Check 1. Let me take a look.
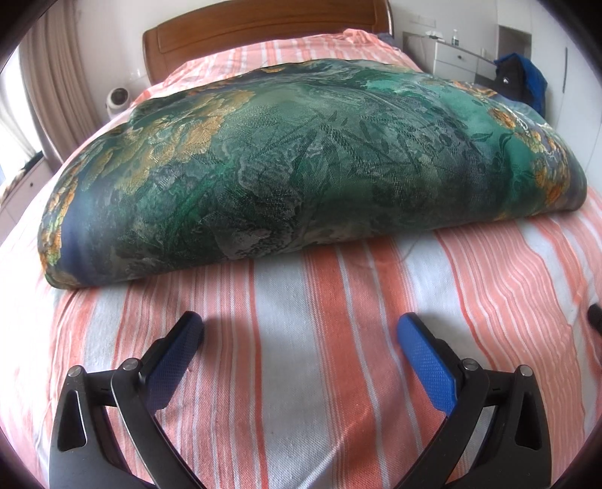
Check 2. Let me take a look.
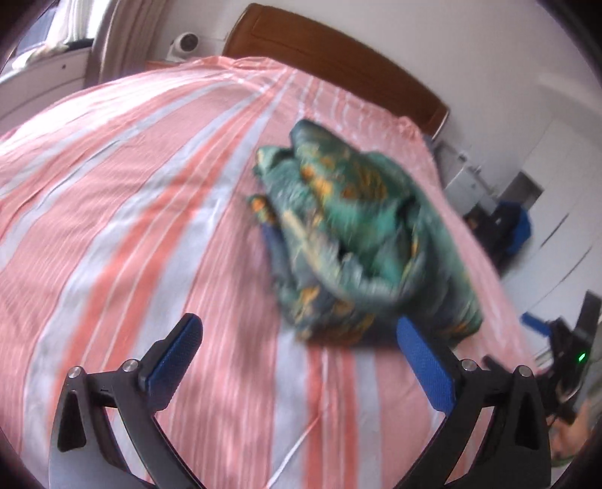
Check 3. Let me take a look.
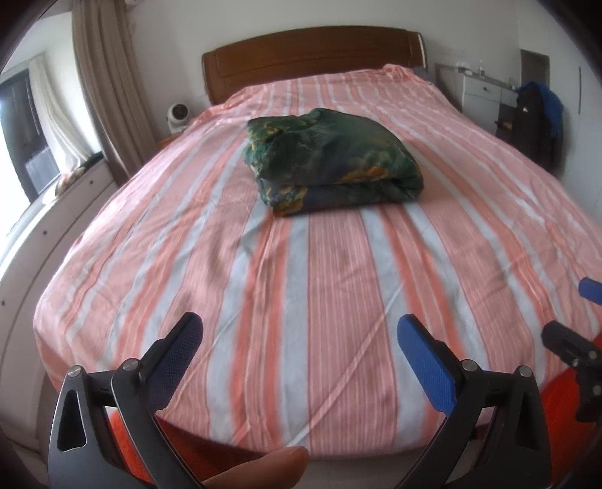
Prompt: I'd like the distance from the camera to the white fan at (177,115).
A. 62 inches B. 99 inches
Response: A. 62 inches

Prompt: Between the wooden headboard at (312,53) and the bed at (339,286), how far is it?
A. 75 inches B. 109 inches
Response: A. 75 inches

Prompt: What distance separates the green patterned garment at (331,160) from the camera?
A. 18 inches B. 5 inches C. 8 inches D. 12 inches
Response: D. 12 inches

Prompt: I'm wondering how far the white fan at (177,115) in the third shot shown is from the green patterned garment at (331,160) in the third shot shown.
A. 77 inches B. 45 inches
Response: A. 77 inches

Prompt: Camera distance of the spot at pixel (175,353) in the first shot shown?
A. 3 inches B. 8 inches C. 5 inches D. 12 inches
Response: A. 3 inches

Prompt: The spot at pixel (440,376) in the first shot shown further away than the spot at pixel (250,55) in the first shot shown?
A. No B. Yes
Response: A. No

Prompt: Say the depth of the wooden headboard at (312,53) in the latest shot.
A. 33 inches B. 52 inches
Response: B. 52 inches

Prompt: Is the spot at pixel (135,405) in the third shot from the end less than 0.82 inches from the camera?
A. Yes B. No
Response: B. No

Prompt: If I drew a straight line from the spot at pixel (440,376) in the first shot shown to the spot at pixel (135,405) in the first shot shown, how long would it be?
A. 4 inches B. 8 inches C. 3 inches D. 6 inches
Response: A. 4 inches

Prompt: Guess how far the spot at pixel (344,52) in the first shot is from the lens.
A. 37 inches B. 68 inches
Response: A. 37 inches

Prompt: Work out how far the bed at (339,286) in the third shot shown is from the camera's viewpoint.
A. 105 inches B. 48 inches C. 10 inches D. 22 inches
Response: C. 10 inches

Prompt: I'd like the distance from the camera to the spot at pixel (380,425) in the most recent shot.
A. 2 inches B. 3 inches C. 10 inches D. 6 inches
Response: D. 6 inches

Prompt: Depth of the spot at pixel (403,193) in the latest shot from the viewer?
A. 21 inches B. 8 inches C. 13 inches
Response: C. 13 inches

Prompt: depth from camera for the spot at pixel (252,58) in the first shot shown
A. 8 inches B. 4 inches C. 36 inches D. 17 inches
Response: C. 36 inches

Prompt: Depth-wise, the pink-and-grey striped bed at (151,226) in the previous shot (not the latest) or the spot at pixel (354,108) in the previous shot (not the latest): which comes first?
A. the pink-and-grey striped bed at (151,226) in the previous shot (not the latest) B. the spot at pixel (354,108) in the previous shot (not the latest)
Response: A. the pink-and-grey striped bed at (151,226) in the previous shot (not the latest)

